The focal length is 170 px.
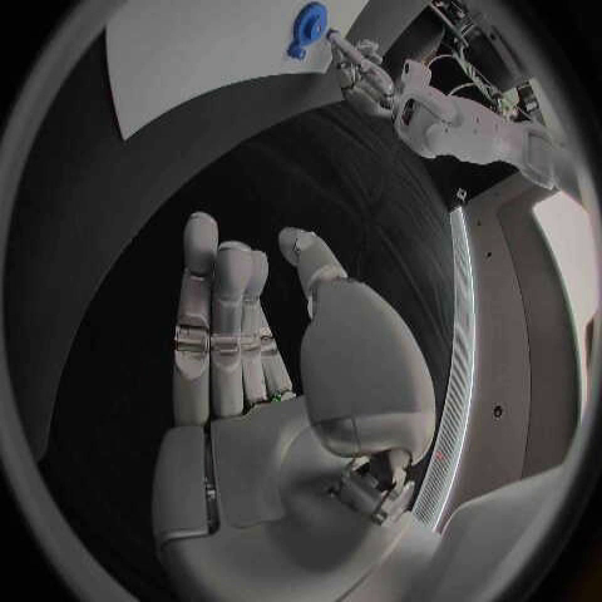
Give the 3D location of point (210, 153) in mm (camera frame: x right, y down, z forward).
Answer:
(-129, -176, 197)

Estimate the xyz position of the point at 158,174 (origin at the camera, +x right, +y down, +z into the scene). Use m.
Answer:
(-0.164, -0.120, 0.141)

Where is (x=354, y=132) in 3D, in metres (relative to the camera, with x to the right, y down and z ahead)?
(0.488, -1.135, 1.107)

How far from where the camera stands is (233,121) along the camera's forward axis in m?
0.186

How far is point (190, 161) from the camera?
173mm

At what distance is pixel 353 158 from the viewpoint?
1.038 meters

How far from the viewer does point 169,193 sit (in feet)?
0.589

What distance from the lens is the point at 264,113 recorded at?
224 mm

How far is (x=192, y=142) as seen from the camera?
15.4 cm

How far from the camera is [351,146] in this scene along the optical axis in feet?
3.461

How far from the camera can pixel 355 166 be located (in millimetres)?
1037

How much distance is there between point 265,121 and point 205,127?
141mm

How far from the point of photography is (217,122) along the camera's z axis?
0.537 ft
